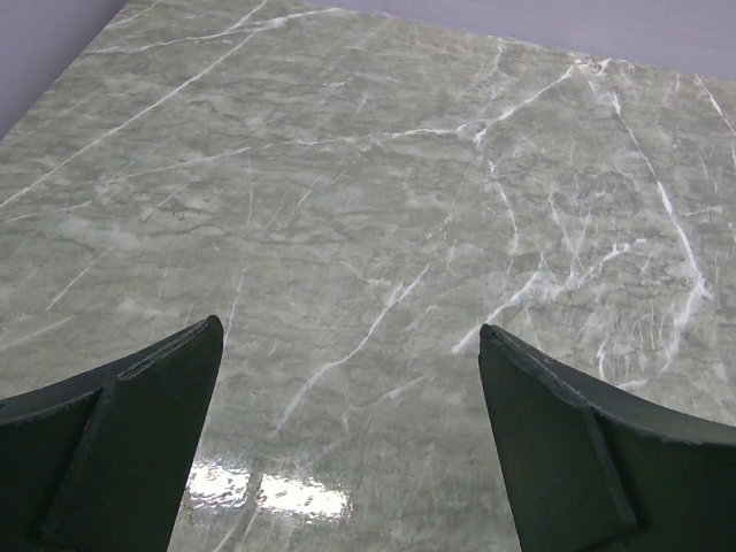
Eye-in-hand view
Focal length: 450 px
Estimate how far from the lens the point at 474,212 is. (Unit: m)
0.302
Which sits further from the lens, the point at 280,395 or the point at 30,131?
point at 30,131
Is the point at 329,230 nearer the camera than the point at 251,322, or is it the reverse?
point at 251,322
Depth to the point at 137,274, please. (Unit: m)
0.251
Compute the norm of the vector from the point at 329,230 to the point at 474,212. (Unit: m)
0.099
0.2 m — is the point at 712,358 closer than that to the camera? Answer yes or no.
No.
